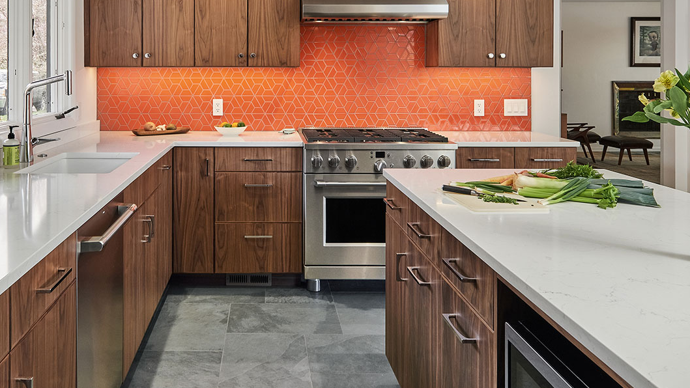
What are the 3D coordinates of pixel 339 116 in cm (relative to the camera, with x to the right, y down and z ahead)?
(-5, -55, 486)

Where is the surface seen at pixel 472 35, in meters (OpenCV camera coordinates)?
(0.82, -1.05, 4.63)

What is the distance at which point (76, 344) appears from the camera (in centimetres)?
187

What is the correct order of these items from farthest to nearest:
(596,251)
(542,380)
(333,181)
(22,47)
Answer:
(333,181), (22,47), (596,251), (542,380)

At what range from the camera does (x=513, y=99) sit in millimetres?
4984

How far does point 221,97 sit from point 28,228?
3168mm

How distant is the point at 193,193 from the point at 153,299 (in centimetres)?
96

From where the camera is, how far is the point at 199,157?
13.4ft

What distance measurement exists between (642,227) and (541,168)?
2.69m

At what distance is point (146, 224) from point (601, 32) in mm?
9931

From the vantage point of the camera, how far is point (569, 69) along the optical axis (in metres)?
11.4

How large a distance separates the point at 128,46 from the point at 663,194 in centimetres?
327

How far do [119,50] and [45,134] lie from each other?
0.99 metres

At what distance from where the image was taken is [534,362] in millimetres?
1358

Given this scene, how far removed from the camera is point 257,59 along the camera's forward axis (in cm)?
443

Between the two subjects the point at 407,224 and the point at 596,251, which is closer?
the point at 596,251

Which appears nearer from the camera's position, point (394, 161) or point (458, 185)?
point (458, 185)

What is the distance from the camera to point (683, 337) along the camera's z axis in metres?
1.06

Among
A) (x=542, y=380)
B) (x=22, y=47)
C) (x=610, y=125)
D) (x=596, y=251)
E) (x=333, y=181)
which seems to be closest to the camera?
(x=542, y=380)

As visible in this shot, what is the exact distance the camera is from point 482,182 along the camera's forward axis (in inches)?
93.8

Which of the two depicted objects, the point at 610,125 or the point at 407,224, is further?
the point at 610,125

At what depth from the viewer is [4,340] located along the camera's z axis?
1.29 meters

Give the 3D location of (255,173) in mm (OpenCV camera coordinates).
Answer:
(-552, -127, 4153)
